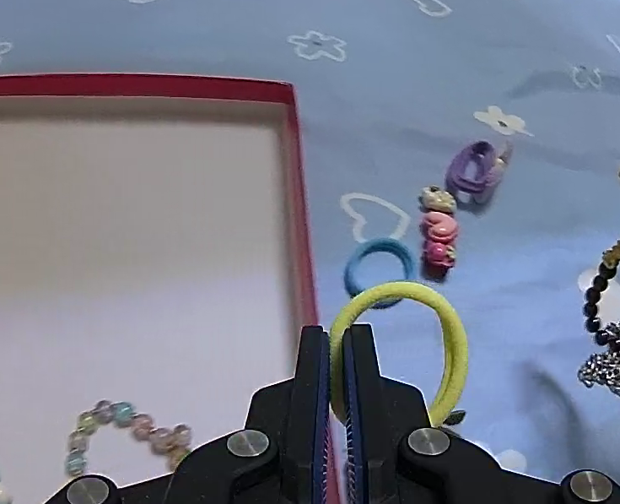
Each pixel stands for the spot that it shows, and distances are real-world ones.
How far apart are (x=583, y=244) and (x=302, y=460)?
0.28 meters

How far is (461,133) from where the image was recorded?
13.02 inches

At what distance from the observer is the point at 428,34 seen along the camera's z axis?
1.284ft

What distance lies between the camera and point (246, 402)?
0.681ft

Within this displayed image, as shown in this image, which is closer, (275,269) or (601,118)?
(275,269)

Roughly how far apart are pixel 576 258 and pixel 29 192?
315 mm

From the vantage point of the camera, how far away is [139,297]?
0.23 m

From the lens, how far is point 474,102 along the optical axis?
0.35m

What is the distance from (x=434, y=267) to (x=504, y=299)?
0.04 meters

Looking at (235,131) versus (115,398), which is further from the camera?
(235,131)

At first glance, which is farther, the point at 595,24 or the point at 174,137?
the point at 595,24

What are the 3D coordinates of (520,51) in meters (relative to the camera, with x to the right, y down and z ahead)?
(0.186, -0.176, 0.408)

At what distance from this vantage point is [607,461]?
0.691 ft

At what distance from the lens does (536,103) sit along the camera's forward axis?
368 mm

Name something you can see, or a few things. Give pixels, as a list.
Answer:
- blue hair tie [379,265]
- yellow hair tie [451,340]

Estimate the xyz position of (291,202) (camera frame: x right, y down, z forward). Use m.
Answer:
(-0.010, -0.025, 0.267)

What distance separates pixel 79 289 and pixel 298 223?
0.11 meters

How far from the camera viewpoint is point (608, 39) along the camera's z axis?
47.0 cm
